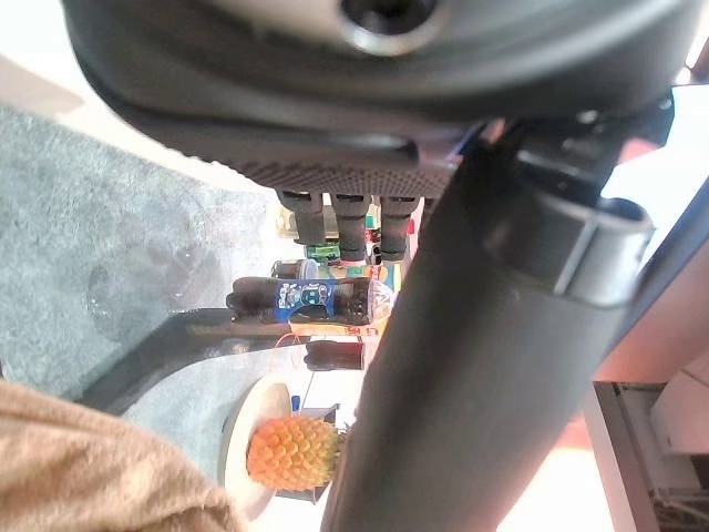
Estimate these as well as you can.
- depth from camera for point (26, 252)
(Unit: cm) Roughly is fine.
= 21
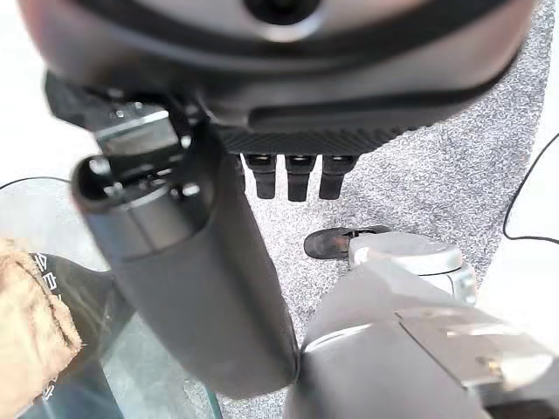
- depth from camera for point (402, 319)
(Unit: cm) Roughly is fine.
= 17
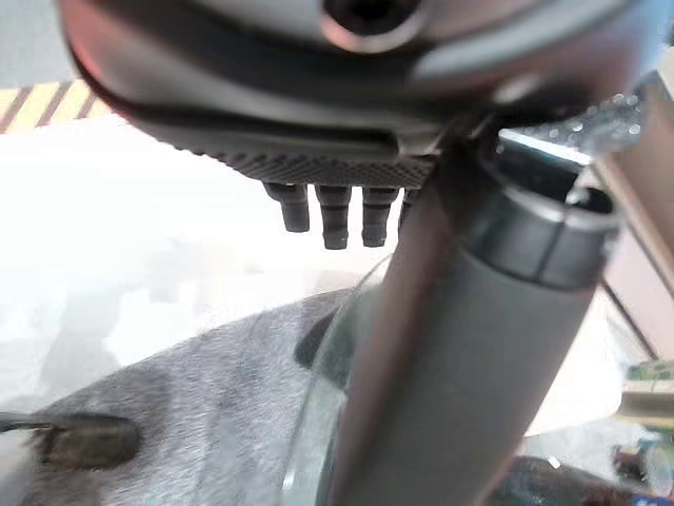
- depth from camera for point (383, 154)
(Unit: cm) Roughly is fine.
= 6
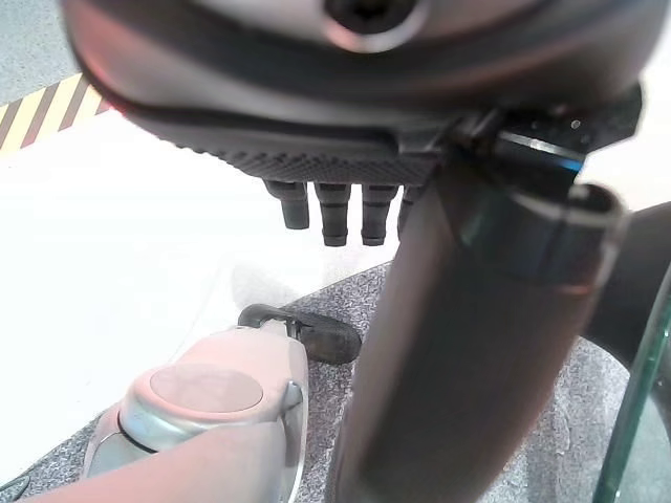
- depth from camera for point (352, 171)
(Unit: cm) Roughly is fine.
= 8
